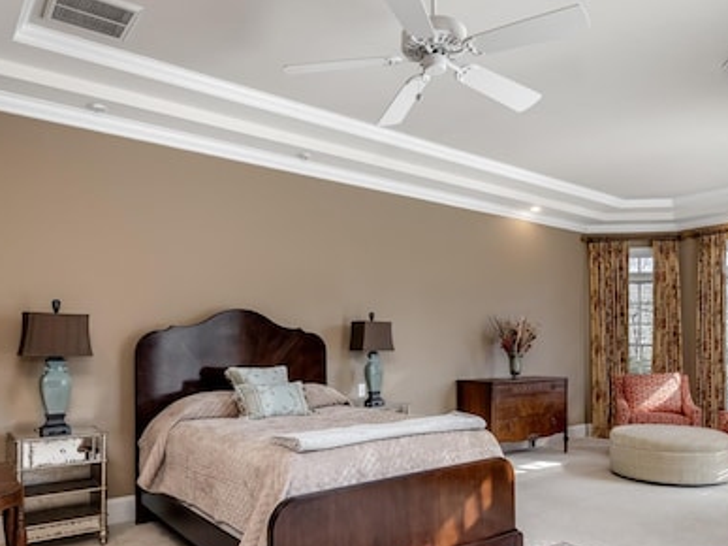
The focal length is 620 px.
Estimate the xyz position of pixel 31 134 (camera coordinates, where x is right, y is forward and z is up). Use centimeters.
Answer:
(-219, 430, 90)

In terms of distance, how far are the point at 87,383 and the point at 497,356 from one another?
439 centimetres

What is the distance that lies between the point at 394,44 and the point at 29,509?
3730mm

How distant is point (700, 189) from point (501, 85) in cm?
519

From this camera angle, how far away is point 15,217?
164 inches

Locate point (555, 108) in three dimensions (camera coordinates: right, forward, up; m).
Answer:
(1.47, 4.75, 1.24)

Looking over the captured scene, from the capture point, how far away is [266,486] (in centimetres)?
277

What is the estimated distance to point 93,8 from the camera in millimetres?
3470

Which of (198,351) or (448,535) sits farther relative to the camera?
(198,351)

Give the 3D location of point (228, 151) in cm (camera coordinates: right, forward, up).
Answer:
(-107, 510, 95)

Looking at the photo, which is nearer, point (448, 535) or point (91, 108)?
point (448, 535)

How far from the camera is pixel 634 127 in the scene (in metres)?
5.15

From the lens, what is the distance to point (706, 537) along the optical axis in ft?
12.4

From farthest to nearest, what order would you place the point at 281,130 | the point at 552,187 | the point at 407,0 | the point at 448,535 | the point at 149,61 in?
the point at 552,187
the point at 281,130
the point at 149,61
the point at 448,535
the point at 407,0

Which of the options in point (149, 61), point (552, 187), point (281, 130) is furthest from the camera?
point (552, 187)

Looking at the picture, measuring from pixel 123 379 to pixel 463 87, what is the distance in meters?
3.16

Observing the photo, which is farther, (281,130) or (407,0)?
(281,130)

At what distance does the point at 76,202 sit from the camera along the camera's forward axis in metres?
4.41

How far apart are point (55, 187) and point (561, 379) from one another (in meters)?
5.22

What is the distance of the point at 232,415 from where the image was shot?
14.2 feet

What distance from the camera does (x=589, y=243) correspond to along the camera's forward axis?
8.13 meters

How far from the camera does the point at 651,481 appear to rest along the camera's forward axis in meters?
5.23

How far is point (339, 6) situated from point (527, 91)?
110cm
